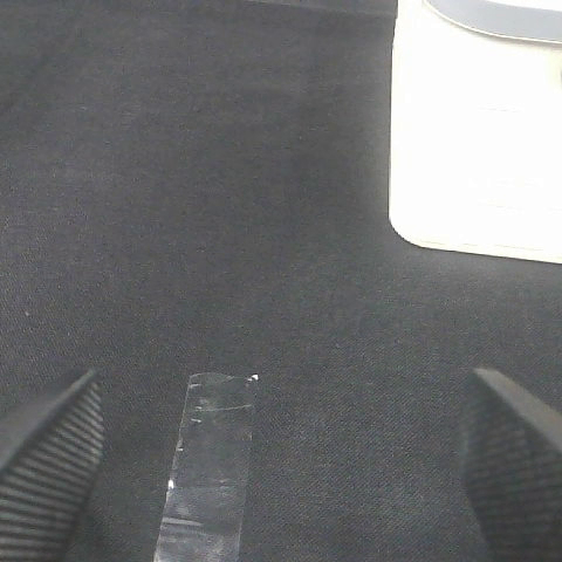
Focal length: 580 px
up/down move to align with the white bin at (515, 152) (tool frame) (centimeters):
up 0.5
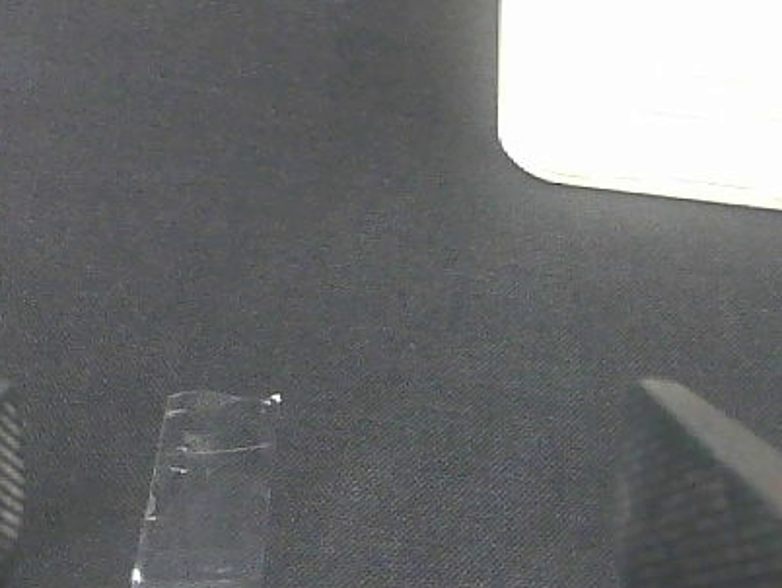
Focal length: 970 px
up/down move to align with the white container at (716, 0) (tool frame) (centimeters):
up 1.3
